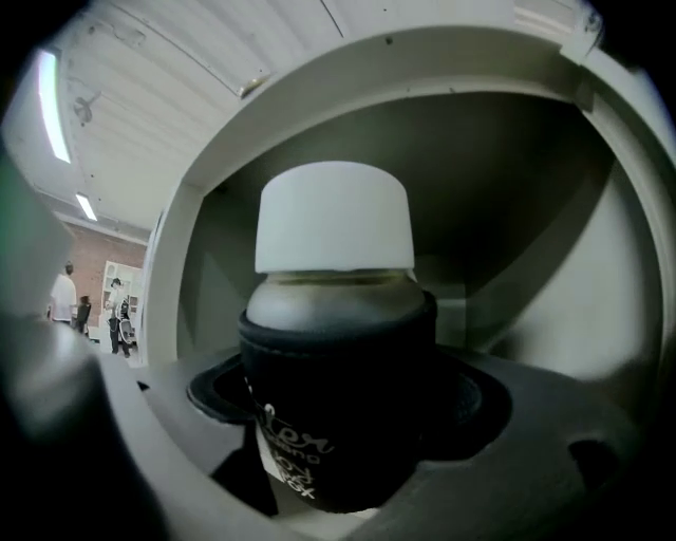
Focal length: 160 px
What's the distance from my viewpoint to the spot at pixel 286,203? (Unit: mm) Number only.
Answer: 81
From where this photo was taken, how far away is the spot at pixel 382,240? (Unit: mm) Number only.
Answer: 84
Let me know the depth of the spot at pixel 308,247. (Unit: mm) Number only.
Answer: 77
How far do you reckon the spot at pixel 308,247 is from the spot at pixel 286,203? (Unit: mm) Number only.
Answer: 29
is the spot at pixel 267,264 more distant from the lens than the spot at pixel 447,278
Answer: No.
